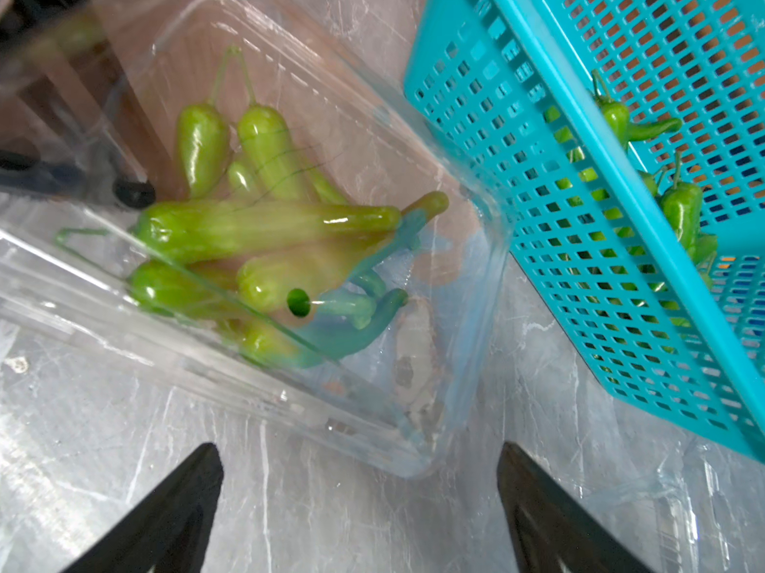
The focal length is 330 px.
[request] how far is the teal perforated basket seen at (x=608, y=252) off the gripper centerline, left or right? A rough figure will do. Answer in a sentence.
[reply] The sideways correction needed to align the end effector with the teal perforated basket seen at (x=608, y=252) is 14 cm to the right.
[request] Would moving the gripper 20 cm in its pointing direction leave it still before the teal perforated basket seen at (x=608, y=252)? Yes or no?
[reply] No.
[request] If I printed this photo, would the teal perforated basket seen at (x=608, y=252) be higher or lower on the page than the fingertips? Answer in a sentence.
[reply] In the photo, the teal perforated basket seen at (x=608, y=252) appears higher than the fingertips.
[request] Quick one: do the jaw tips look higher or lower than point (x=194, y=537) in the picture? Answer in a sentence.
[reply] The jaw tips are higher in the picture.
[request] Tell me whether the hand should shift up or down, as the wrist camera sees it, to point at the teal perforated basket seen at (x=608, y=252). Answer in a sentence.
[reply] Per the wrist feed, pointing the jaws at the teal perforated basket seen at (x=608, y=252) needs a move up.
